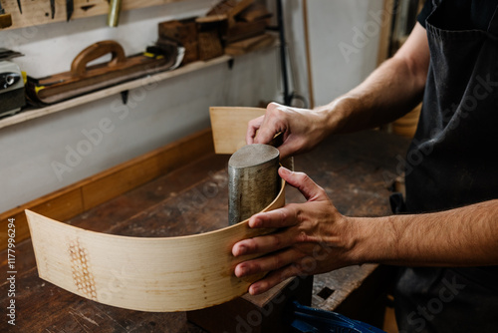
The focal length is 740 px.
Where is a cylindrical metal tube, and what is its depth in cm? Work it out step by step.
Position in the image: (252, 180)
Edges: (237, 222), (264, 145)
Apparent size = sqrt((264 - 237)^2 + (222 - 145)^2) = 82 px
Physical size ≈ 11.4 cm
Depth = focal length * physical size / apparent size = 740 * 11.4 / 82 = 102.9 cm
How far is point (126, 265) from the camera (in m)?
0.921
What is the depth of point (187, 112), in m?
2.062
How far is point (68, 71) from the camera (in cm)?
165.9
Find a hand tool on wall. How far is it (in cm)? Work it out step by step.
Position in the image: (97, 73)
Edges: (29, 91), (176, 51)
Apparent size = sqrt((176 - 29)^2 + (91 - 51)^2) = 152 px
Physical size ≈ 33.7 cm
Depth = focal length * physical size / apparent size = 740 * 33.7 / 152 = 164.1 cm
